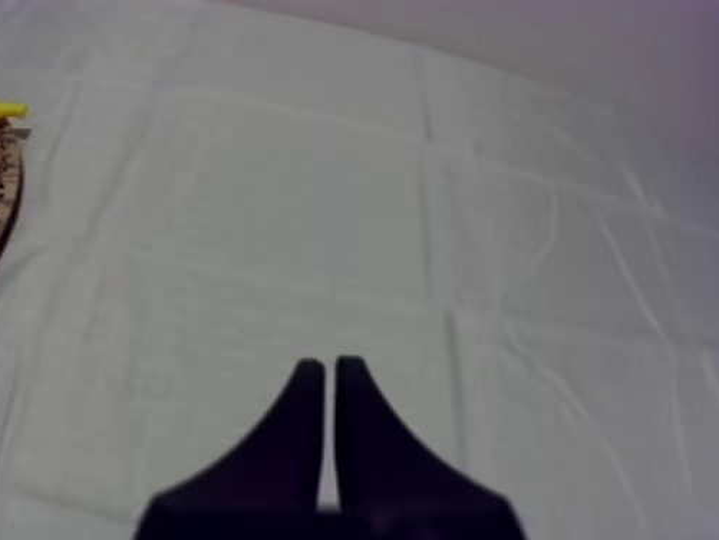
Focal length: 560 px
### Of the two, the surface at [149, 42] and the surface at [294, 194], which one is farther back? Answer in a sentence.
As for the surface at [149, 42] and the surface at [294, 194], the farther away is the surface at [149, 42].

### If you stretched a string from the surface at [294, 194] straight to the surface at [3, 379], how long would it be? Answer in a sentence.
The actual distance between the surface at [294, 194] and the surface at [3, 379] is close to 9.1 in.

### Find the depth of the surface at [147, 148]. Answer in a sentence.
From where the picture was taken, the surface at [147, 148] is about 15.4 in away.

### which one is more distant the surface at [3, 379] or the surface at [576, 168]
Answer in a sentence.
When the surface at [3, 379] and the surface at [576, 168] are compared by camera distance, the farther is the surface at [576, 168].

